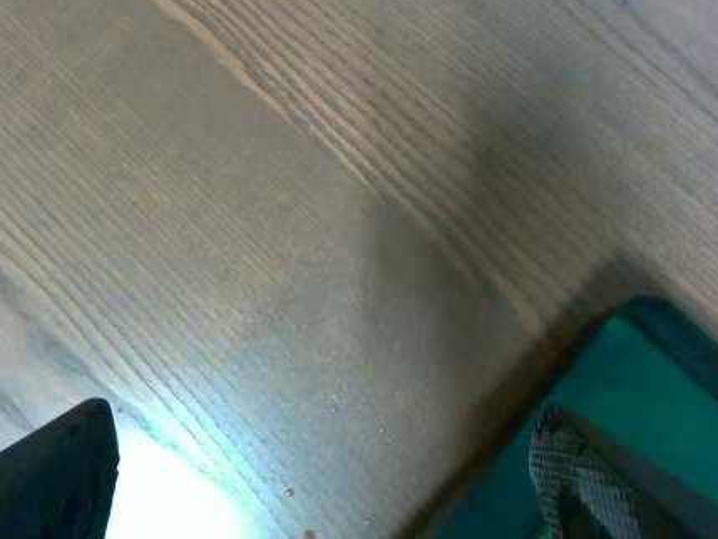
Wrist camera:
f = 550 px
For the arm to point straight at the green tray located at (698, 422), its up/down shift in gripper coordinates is 16.1 cm down.
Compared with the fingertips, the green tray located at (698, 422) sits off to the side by 21.7 cm to the right.
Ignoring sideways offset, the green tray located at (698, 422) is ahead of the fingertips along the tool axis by 16.3 cm.
